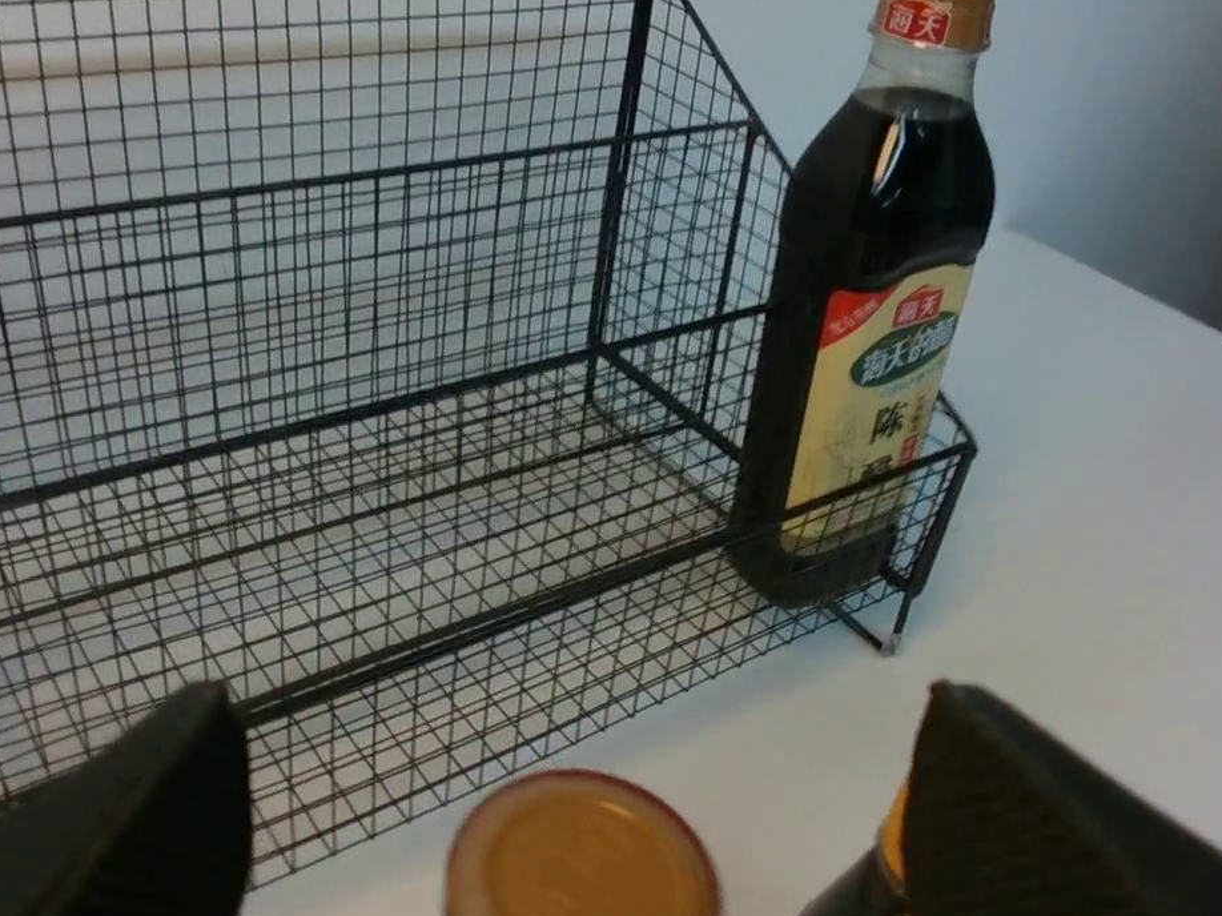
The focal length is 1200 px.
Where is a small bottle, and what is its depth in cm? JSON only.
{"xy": [889, 189], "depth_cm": 39.1}
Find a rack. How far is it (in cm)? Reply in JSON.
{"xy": [280, 256], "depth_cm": 57.1}
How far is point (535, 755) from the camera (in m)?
0.488
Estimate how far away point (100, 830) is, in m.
0.086
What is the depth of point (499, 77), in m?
0.581
